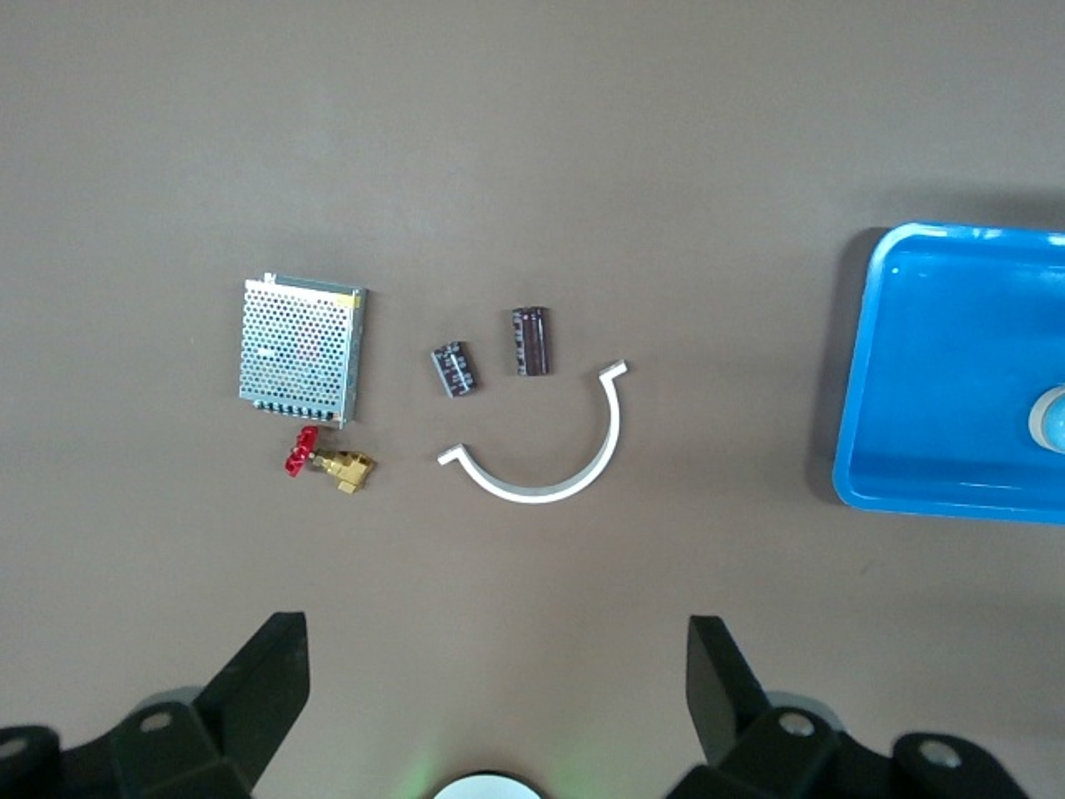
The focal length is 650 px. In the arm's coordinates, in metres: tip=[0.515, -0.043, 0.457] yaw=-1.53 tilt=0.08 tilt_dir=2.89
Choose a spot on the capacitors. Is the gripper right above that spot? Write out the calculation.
Capacitors: pixel (531, 337)
Where the gripper would land: (538, 391)
Gap right in the image ≈ -0.005 m
Gap up in the image ≈ 0.053 m
Image right, in the arm's axes = (cos(yaw), sin(yaw)) = (cos(-1.53), sin(-1.53)) = (0.041, -0.999)
Image up, in the arm's axes = (-sin(yaw), cos(yaw)) = (0.999, 0.041)
Move = gap right · image right + gap up · image up = -0.005 · (0.041, -0.999) + 0.053 · (0.999, 0.041) = (0.053, 0.007) m
Target = tip + move = (0.515, -0.043) + (0.053, 0.007) = (0.568, -0.036) m
Length of the move = √(0.053² + 0.007²) = 0.053 m
Lined up (within 0.02 m)? 0.053 ≥ 0.02, so no
